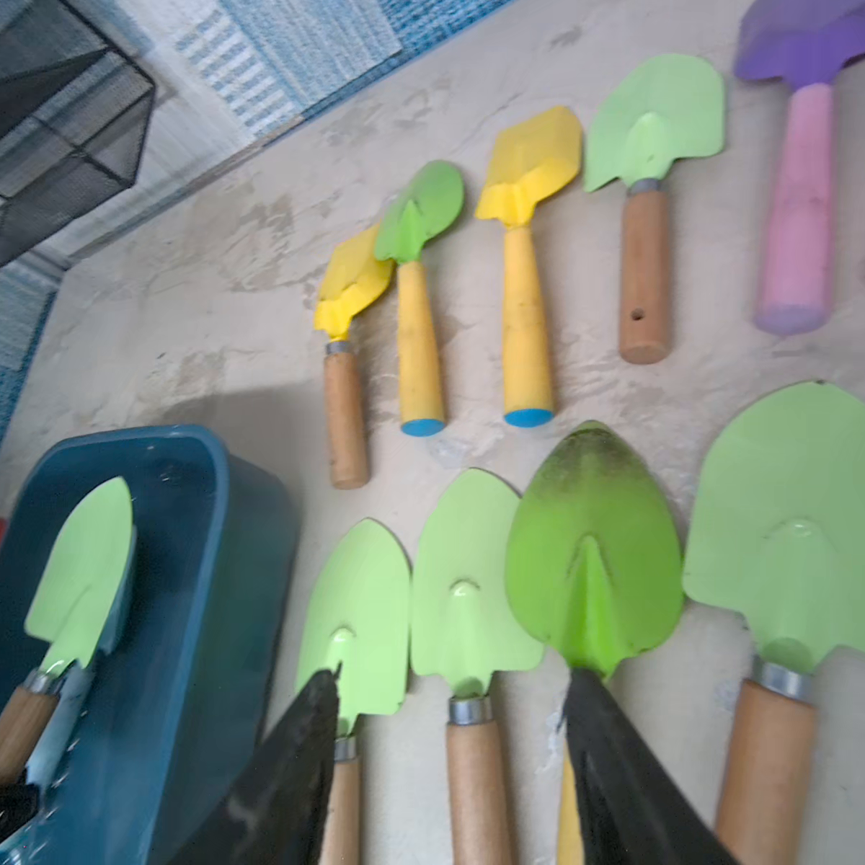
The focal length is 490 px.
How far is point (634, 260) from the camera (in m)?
0.233
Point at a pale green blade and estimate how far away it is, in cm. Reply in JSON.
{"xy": [809, 545], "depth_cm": 17.3}
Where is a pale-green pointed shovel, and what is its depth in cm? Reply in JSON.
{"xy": [472, 641], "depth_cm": 22.3}
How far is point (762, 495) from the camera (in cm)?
19.0
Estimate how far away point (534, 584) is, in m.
0.204
